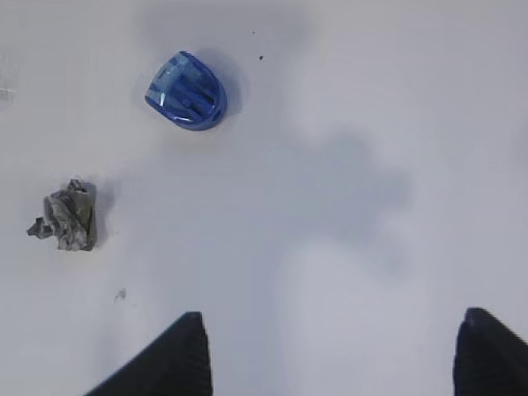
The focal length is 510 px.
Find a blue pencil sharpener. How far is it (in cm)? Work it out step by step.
Location: (188, 90)
Opposite edges: (158, 71), (222, 118)
Size in pixels = √((222 - 158)² + (118 - 71)²) = 79 px
Real size ≈ 4.2 cm
Distance from the camera = focal length · real size / size in pixels = 510 · 4.2 / 79 = 27.1 cm
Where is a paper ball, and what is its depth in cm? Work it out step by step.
Location: (67, 215)
Opposite edges: (57, 245), (86, 183)
Size in pixels = √((86 - 57)² + (245 - 183)²) = 68 px
Real size ≈ 4.0 cm
Distance from the camera = focal length · real size / size in pixels = 510 · 4.0 / 68 = 30.0 cm
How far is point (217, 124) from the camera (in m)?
0.295
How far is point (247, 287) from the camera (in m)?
0.292
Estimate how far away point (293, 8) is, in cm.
29.7
